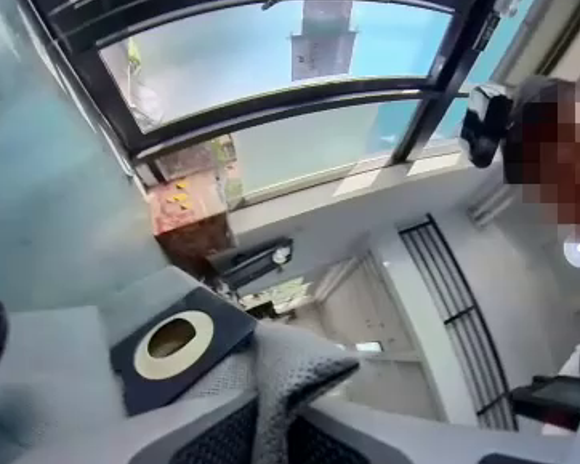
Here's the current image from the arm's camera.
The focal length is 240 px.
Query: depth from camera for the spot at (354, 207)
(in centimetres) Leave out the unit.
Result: 264
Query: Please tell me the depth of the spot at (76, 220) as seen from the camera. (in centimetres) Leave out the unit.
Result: 63
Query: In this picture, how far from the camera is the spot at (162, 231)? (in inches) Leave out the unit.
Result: 55
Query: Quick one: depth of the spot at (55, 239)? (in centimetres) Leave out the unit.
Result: 49
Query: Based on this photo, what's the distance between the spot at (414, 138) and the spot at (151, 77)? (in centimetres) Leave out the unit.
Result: 228
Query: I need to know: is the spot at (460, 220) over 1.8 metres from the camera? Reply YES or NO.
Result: YES
